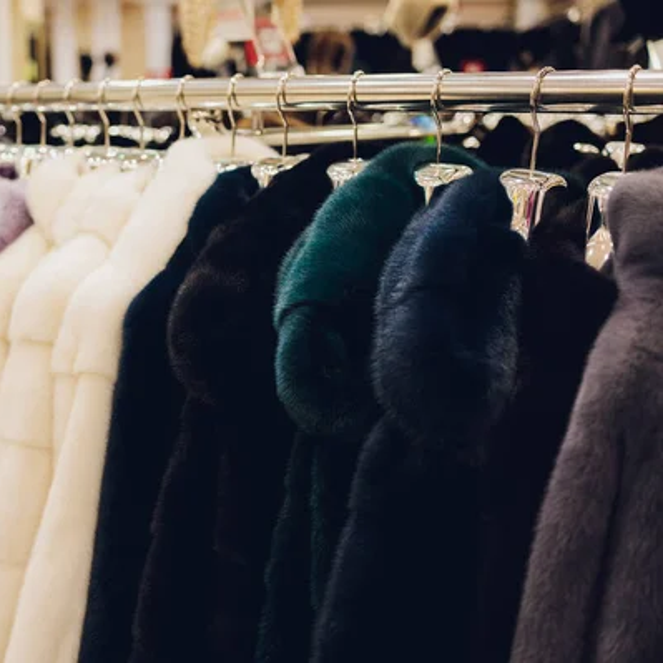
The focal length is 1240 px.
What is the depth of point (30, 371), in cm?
163.2
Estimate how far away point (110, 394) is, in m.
1.547
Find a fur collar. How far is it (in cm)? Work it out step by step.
Location: (343, 286)
Opposite edges: (293, 419), (396, 147)
Apparent size = √((396 - 293)² + (419 - 147)²) = 291 px
Real size ≈ 30.0 cm
Depth = focal length × real size / apparent size = 1240 × 30.0 / 291 = 127.8 cm
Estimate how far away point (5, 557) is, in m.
1.649
